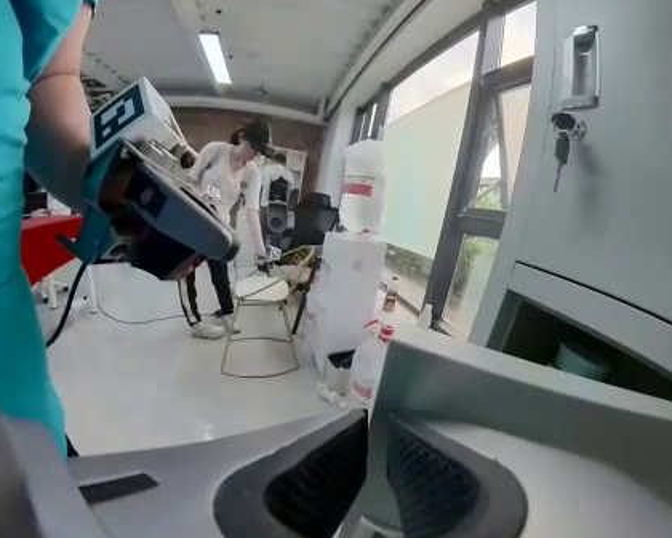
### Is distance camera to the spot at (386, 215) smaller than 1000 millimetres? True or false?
false

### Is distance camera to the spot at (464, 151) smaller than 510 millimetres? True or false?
false

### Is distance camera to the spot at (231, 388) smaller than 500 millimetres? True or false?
false

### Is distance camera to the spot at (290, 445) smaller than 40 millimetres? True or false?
false

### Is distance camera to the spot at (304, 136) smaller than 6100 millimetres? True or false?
true

